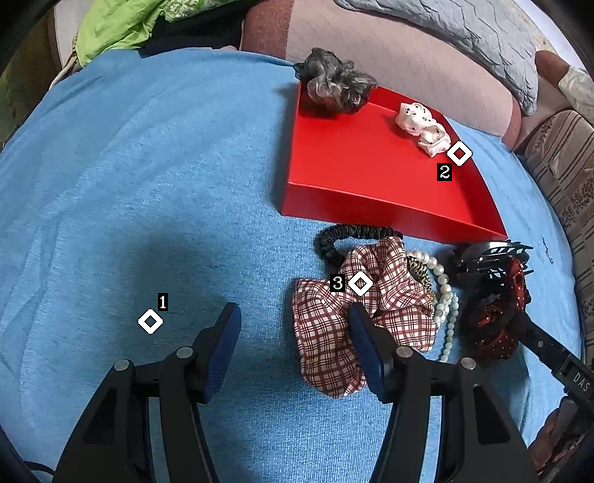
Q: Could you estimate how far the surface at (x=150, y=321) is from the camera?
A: 4.5 inches.
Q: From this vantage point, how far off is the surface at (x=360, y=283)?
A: 4.7 inches.
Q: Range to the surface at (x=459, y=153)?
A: 9.3 inches.
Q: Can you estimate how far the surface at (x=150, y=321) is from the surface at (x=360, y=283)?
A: 5.0 inches.
